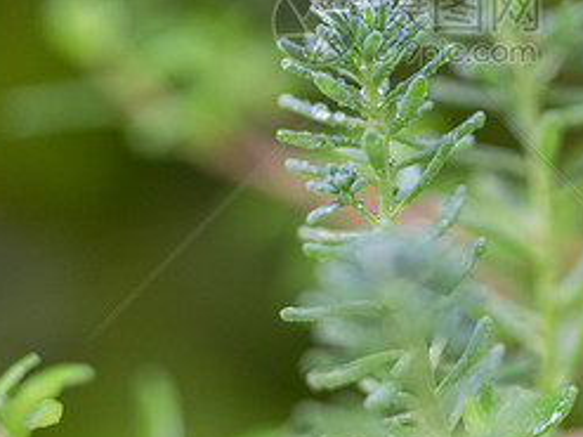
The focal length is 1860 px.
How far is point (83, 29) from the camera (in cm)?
29.4
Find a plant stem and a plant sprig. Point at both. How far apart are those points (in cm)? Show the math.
Plant stem: pixel (544, 225), depth ≈ 20.1 cm
Plant sprig: pixel (534, 112), depth ≈ 20.1 cm
Gap across the image ≈ 1.2 cm
Depth gap = 20.1 − 20.1 = 0.0 cm
Straight-line distance = √(gap across the image² + depth gap²) = √(1.2² + 0.0²) = 1.2 cm
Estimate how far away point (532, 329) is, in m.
0.198
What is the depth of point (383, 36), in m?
0.164
